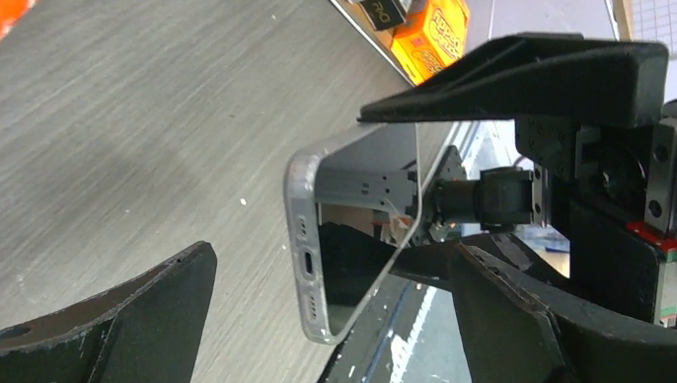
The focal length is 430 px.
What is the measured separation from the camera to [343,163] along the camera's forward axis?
157 millimetres

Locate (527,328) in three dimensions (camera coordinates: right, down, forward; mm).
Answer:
(39, 28, 86)

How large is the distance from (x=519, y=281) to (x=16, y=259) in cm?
26.1

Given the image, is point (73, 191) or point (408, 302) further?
point (408, 302)

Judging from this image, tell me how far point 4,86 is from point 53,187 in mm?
60

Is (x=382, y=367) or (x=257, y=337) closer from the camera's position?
(x=257, y=337)

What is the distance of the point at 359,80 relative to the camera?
495 mm

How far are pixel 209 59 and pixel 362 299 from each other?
244mm

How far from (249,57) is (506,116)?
0.879 feet

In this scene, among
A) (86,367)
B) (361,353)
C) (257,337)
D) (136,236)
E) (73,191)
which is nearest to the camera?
(86,367)

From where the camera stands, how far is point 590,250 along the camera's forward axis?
0.18 meters

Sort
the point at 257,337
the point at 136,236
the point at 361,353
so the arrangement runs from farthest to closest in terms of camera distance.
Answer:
the point at 361,353
the point at 257,337
the point at 136,236

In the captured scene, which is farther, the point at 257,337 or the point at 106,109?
the point at 257,337

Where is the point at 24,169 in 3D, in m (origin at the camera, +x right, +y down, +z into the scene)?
(-0.177, -0.013, 0.241)

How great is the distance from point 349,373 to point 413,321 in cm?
13.9

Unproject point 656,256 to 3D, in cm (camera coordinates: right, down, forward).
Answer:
(10.7, 2.2, 13.9)

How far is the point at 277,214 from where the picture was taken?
1.279 feet

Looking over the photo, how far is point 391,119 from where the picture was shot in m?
0.19

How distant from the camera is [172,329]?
0.11m

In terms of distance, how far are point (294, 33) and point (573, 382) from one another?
0.40 meters

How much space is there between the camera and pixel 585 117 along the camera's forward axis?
0.14m

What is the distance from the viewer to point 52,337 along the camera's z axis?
67 millimetres

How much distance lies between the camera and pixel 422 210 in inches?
22.98
